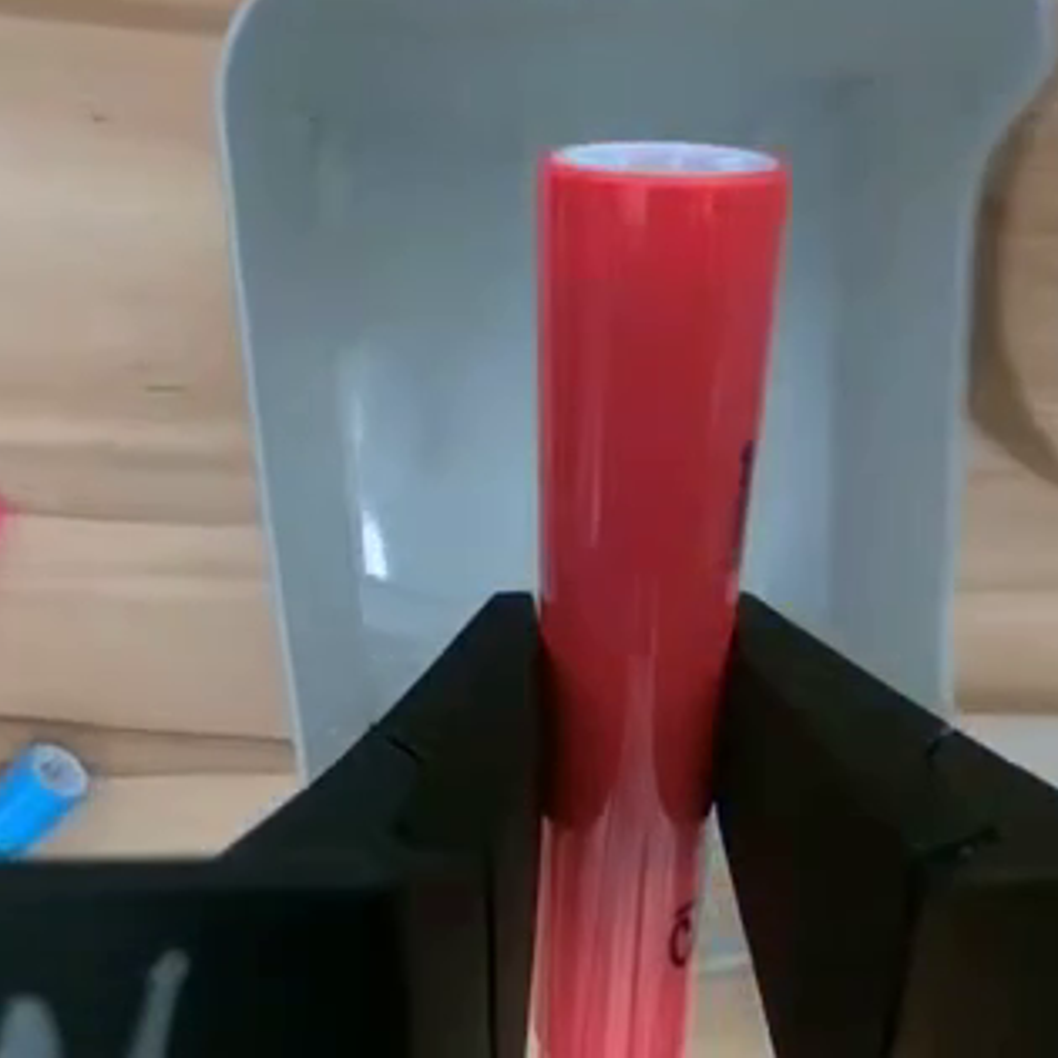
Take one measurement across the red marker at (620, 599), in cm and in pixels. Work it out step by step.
Actual size ≈ 1.5 cm
Endpoints: (544, 599), (738, 600)
Size in the image = √((738 − 544)² + (600 − 599)²) = 194 px
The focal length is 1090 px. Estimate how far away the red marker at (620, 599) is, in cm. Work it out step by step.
Depth = focal length × actual size / size in the image = 1090 × 1.5 / 194 = 8.4 cm
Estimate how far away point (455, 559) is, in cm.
27.3
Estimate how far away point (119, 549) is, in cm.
26.5
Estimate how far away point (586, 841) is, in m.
0.092
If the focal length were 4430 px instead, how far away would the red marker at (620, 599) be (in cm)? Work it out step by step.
Depth = focal length × actual size / size in the image = 4430 × 1.5 / 194 = 34.3 cm
